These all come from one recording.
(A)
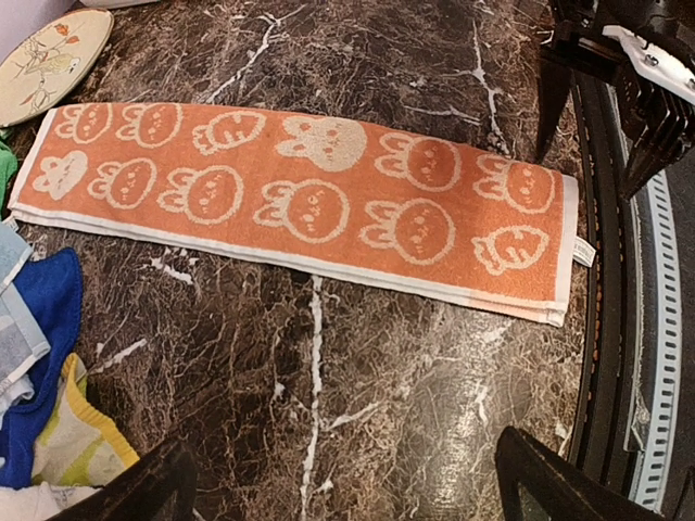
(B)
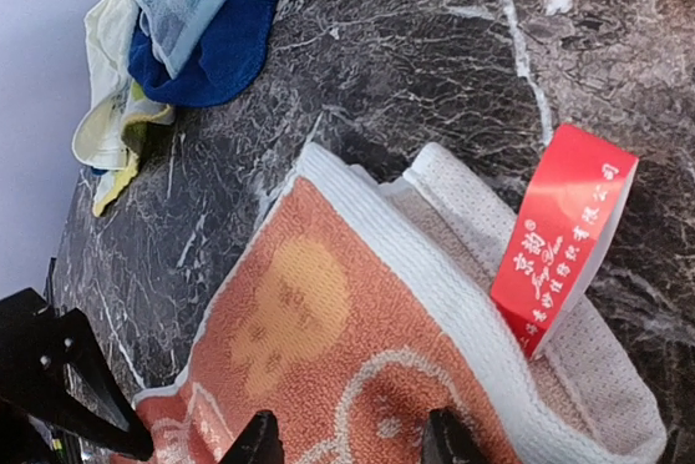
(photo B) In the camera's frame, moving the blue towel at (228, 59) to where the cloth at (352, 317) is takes 7.1 centimeters to the right, 11.7 centimeters down and 11.3 centimeters back.
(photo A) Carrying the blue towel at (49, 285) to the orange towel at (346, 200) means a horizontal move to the right in the frame.
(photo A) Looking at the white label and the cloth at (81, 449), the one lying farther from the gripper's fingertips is the white label.
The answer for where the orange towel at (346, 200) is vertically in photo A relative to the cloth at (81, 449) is up.
